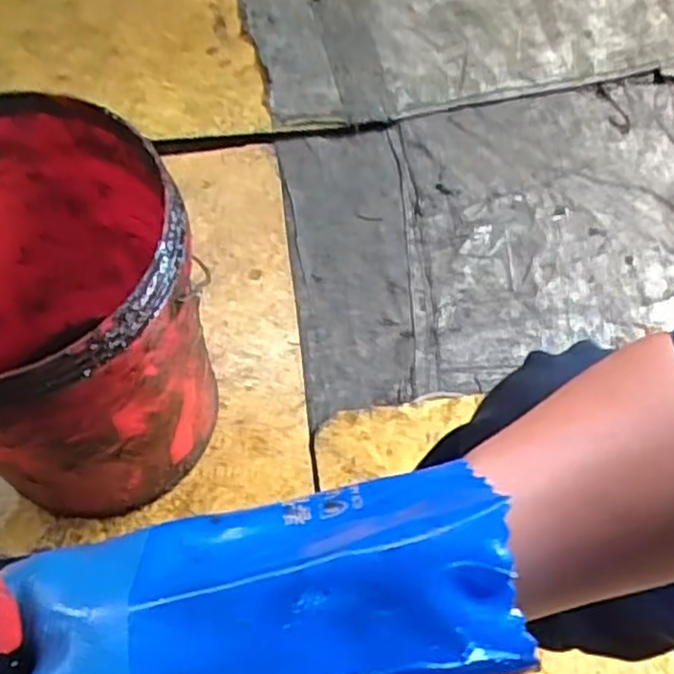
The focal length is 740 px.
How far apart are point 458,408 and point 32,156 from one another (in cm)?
52.7

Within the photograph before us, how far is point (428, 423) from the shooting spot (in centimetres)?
84.7

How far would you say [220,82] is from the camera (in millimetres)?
1157

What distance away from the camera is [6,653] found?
0.217 m

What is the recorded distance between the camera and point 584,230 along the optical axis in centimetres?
98.0

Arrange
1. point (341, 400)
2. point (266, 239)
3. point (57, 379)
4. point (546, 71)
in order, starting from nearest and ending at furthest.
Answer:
point (57, 379)
point (341, 400)
point (266, 239)
point (546, 71)

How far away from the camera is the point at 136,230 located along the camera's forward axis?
0.814 meters

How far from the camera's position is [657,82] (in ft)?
3.685

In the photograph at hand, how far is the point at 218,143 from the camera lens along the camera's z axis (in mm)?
1070

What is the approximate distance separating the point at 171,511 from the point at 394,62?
2.299ft

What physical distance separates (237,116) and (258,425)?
495 mm

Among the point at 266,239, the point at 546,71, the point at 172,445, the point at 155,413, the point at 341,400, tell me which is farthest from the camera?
the point at 546,71

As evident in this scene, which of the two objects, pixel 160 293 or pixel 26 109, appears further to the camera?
pixel 26 109

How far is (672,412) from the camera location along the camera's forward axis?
0.267m

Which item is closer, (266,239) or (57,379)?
(57,379)

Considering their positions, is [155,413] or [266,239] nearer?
[155,413]

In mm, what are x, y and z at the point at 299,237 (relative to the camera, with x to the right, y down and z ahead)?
(-51, -129, 994)

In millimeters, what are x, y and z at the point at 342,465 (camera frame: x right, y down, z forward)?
(6, 146, 827)

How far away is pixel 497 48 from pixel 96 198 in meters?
0.646

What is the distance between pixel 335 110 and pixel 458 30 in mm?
224

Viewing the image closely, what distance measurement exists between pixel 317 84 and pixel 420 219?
0.290 m

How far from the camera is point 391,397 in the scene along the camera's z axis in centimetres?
87.3

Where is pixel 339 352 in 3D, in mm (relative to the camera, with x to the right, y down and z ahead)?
(3, 20, 918)
